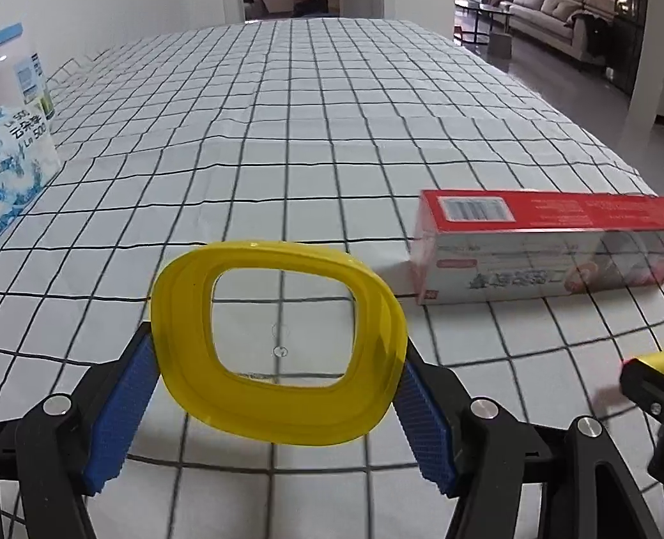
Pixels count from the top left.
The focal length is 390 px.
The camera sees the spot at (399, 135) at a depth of 13.9 inches.
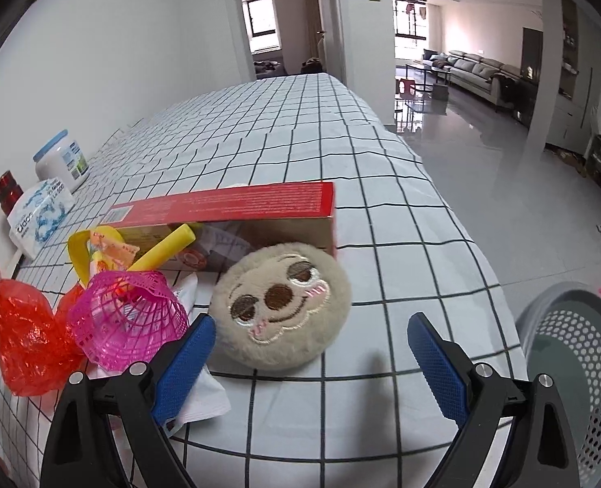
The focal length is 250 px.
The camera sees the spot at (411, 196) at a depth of 8.4 inches.
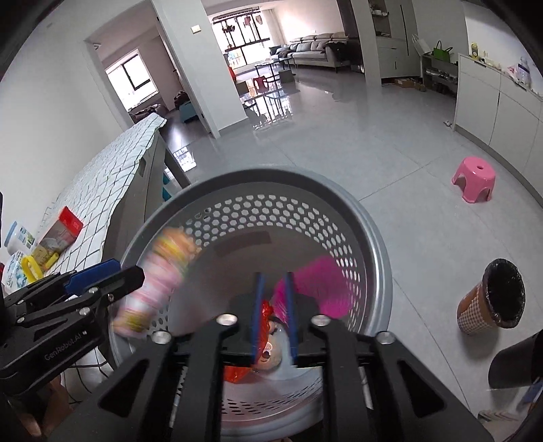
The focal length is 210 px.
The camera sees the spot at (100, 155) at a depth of 26.8 inches.
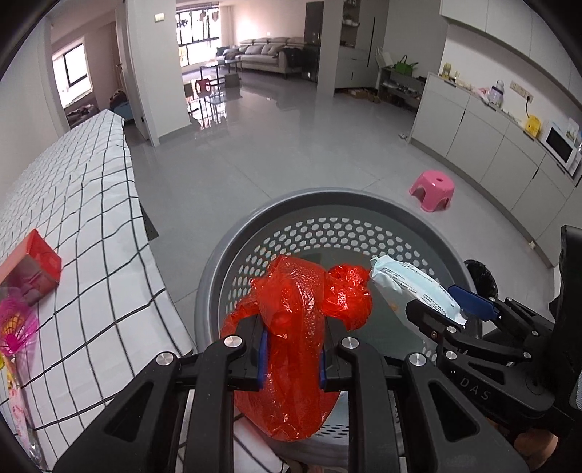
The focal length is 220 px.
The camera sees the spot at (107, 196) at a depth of 7.7 inches.
